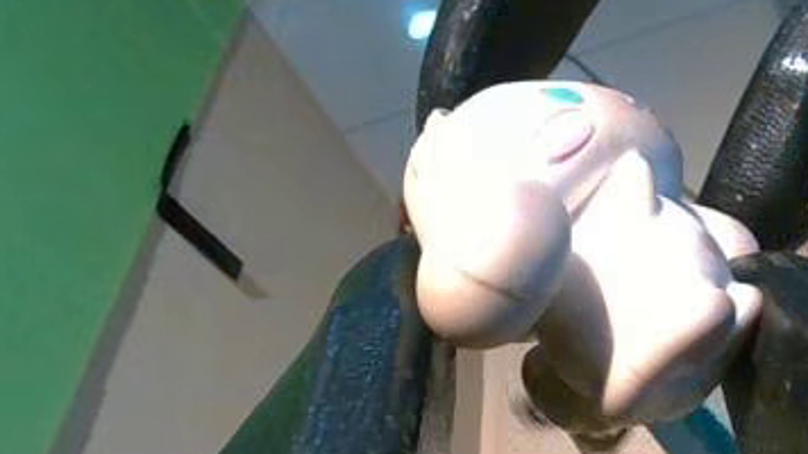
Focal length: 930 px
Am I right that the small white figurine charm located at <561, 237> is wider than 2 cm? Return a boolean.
true
